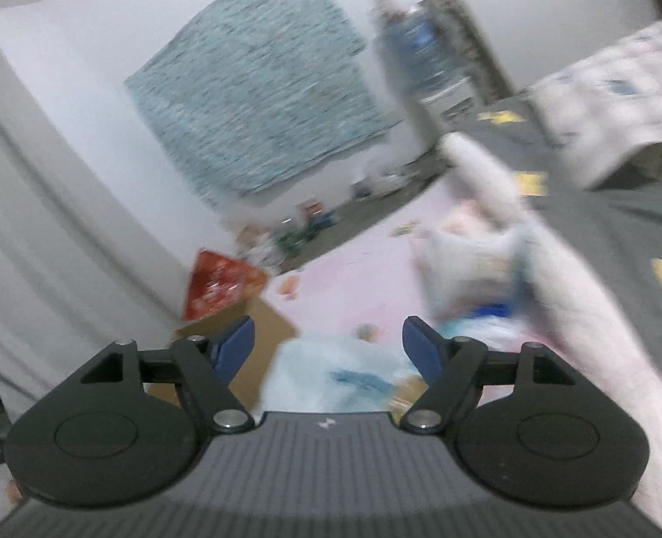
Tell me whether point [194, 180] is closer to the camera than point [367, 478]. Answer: no
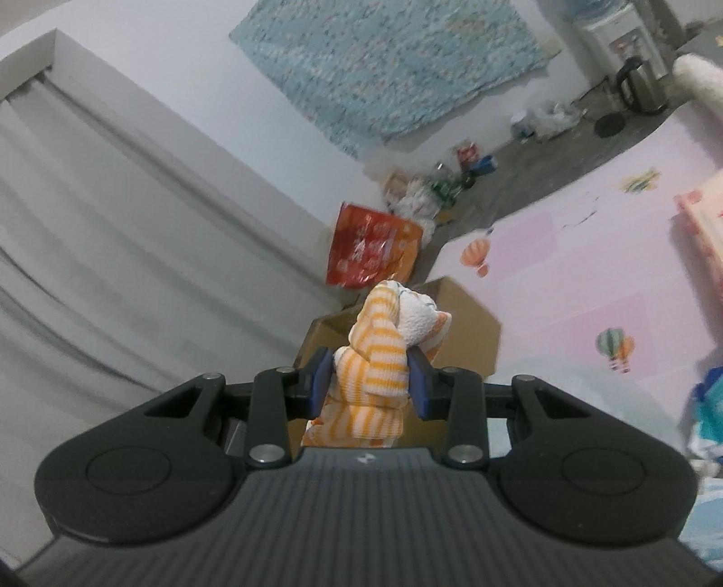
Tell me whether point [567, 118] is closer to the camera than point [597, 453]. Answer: no
